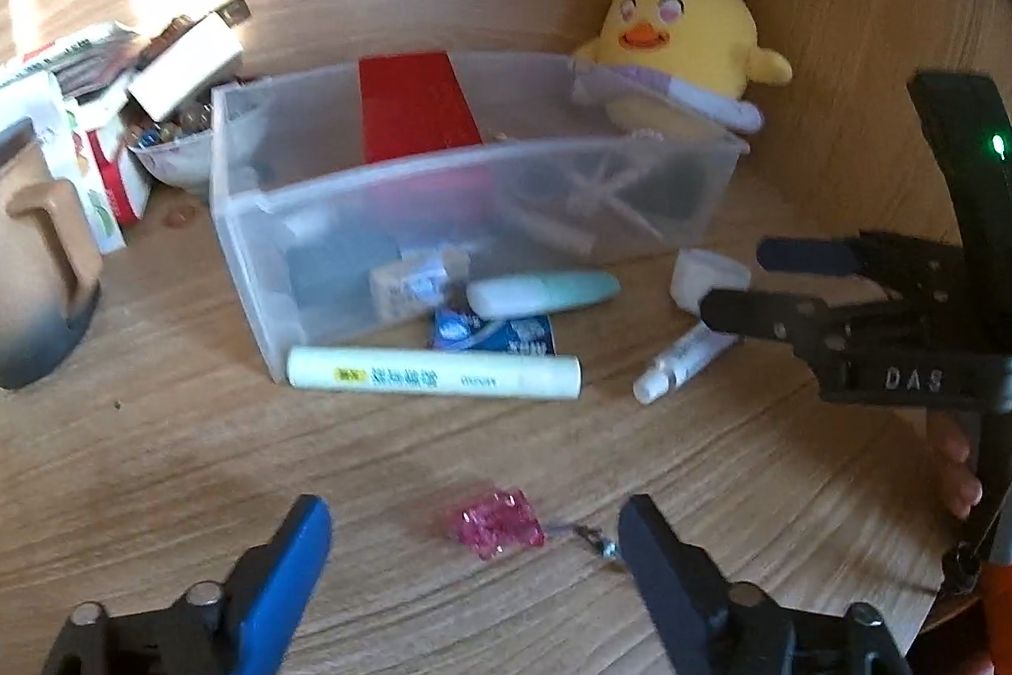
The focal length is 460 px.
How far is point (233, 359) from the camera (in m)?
0.17
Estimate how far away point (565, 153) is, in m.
0.15
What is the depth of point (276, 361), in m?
0.16
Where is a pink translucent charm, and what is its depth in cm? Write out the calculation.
Position in the image: (497, 520)
Opposite edges: (462, 543), (532, 511)
Size in the image = sqrt((532 - 462)**2 + (543 - 511)**2) = 77 px
Physical size ~ 2.4 cm
Distance from the camera = focal length * physical size / size in the image = 460 * 2.4 / 77 = 14.3 cm
